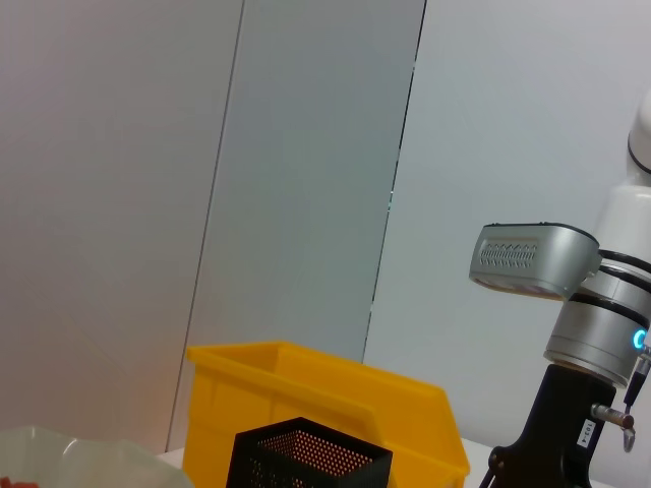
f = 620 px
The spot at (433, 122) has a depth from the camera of 0.96 m.
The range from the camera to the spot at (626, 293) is 0.44 m.
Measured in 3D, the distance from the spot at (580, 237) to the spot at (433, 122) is 0.58 m.
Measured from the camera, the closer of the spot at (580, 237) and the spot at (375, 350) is the spot at (580, 237).
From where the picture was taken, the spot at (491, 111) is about 0.92 m away.
